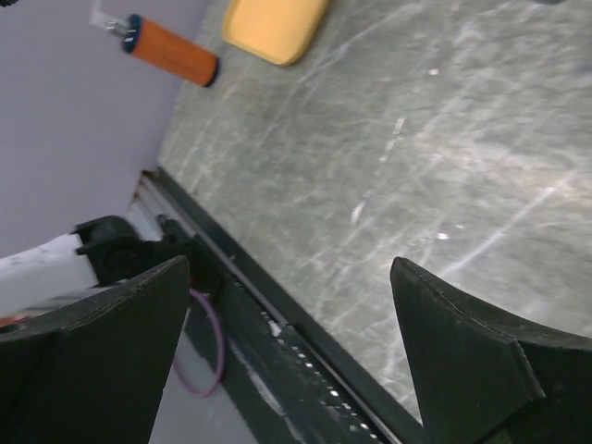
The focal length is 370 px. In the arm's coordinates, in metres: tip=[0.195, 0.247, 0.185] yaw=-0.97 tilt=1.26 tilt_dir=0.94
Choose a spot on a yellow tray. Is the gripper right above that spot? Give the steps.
Yellow tray: pixel (274, 30)
Going straight down, the gripper lands at: (468, 285)
Error right in the picture: about -0.214 m
Error up in the picture: about 0.346 m
Picture right, in the arm's axes = (cos(yaw), sin(yaw)) = (cos(-0.97), sin(-0.97)) = (0.565, -0.825)
Picture up, in the arm's axes = (-sin(yaw), cos(yaw)) = (0.825, 0.565)
Move = error right * picture right + error up * picture up = -0.214 * (0.565, -0.825) + 0.346 * (0.825, 0.565) = (0.165, 0.372) m
Target = tip + move = (0.195, 0.247) + (0.165, 0.372) = (0.360, 0.619) m
Distance to move = sqrt(0.165^2 + 0.372^2) = 0.407 m
Lined up (within 0.02 m)? 0.407 >= 0.02, so no
